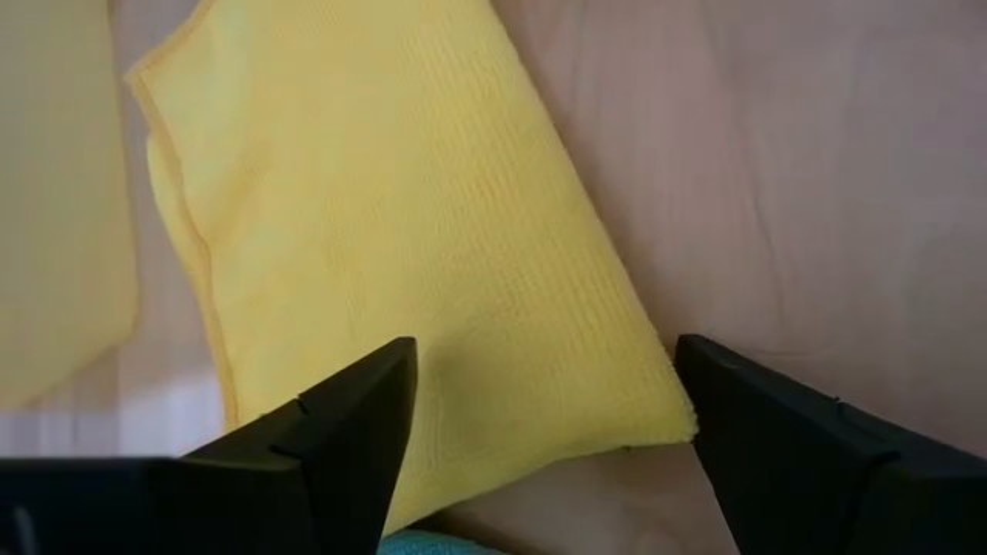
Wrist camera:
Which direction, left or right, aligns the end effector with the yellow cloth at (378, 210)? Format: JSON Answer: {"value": "left"}
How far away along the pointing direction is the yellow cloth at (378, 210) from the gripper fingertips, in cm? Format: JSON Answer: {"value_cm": 4.1}
